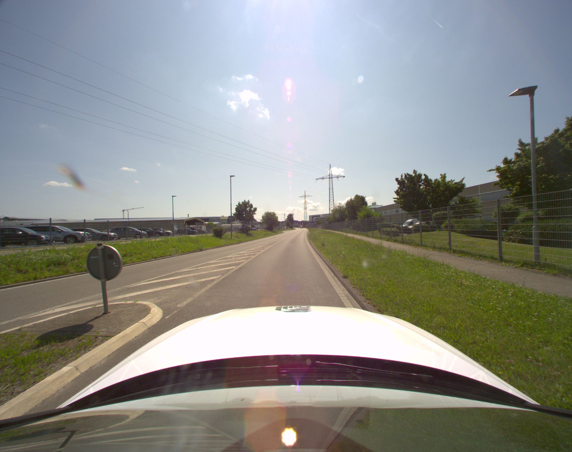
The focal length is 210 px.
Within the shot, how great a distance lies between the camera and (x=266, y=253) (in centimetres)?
1262

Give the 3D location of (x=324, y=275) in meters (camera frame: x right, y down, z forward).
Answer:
(1.08, 1.55, 6.62)

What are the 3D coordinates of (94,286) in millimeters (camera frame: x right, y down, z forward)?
(-5573, 1722, 6087)

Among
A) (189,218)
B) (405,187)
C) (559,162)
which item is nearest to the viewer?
(559,162)

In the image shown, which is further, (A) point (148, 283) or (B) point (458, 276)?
(A) point (148, 283)

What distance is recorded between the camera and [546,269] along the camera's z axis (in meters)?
5.58

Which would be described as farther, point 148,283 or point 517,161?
point 517,161

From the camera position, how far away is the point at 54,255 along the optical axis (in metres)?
8.21

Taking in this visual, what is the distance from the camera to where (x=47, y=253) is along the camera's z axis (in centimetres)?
791

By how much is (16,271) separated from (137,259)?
150 inches

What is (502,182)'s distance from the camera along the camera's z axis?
17659mm

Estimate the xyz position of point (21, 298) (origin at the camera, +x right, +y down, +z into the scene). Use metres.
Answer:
(-6.21, 1.70, 4.96)

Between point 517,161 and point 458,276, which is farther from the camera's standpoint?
point 517,161

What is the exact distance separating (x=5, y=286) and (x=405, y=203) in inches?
1268

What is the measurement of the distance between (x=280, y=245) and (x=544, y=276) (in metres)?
14.4

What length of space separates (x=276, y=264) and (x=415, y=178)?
26473mm

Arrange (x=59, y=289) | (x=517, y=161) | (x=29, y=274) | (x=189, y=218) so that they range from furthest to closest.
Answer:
(x=189, y=218) > (x=517, y=161) > (x=29, y=274) > (x=59, y=289)

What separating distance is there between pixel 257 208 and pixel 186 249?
94.5ft

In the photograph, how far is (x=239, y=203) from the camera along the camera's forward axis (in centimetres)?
4207

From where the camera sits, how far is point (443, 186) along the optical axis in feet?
84.1

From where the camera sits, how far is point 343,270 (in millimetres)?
6562

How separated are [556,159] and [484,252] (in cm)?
1308

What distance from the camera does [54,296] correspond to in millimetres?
5097
